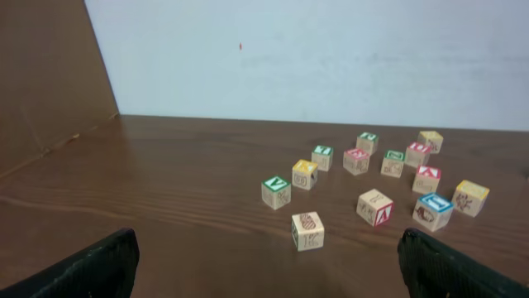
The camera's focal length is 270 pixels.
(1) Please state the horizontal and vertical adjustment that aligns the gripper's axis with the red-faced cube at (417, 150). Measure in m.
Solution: right by 0.247, down by 0.121
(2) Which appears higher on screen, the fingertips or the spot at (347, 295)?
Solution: the fingertips
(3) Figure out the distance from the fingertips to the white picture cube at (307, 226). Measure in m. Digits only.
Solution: 0.215
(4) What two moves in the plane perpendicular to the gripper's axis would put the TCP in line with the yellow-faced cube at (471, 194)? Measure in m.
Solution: right by 0.259, down by 0.126
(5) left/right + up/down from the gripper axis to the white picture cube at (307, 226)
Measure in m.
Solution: right by 0.046, down by 0.136
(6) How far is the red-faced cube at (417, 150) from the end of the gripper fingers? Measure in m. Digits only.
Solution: 0.424
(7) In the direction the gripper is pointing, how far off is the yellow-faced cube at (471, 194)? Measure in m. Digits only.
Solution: 0.206
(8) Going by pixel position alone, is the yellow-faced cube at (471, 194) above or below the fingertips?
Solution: above
